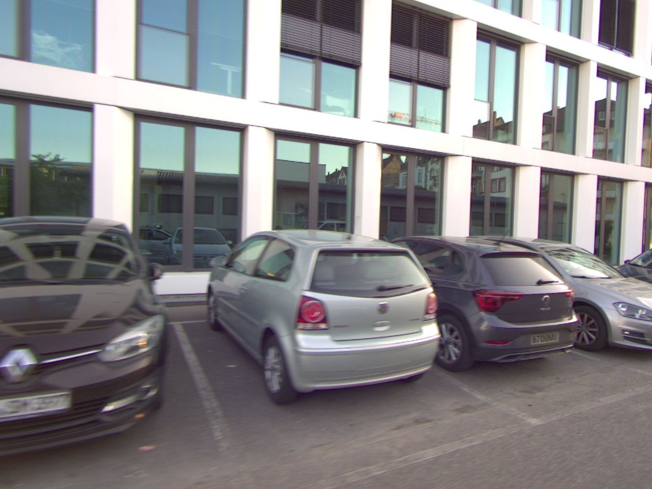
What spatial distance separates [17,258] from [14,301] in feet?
6.38

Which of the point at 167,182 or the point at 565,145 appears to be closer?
the point at 565,145

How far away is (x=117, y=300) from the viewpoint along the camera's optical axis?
331 cm

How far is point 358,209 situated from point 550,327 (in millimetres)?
5778

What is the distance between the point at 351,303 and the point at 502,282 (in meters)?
2.00

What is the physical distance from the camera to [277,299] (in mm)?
3686

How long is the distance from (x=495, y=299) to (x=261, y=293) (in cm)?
244

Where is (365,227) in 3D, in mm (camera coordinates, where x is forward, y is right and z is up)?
(9862, 934, 383)

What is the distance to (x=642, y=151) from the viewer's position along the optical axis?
15301 mm

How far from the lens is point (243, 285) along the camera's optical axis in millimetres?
4485

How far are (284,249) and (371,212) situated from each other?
5829 mm

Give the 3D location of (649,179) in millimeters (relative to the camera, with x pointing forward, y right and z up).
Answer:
(14899, 11612, 2240)

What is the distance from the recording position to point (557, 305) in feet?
15.9

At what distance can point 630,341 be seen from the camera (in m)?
5.53

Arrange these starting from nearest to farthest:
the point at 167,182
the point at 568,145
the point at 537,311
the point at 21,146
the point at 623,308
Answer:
the point at 537,311, the point at 623,308, the point at 21,146, the point at 568,145, the point at 167,182

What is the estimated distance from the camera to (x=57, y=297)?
3.14m

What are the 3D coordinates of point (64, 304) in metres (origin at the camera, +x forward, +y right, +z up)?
(3.08, -1.86, -0.41)

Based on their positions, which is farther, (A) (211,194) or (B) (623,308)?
(A) (211,194)

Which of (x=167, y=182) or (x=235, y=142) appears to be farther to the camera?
(x=167, y=182)

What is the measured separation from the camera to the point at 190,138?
27.7ft

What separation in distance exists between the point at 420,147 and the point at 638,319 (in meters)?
6.22

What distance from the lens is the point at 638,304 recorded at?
5627 mm

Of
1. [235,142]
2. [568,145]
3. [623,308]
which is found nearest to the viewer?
[623,308]
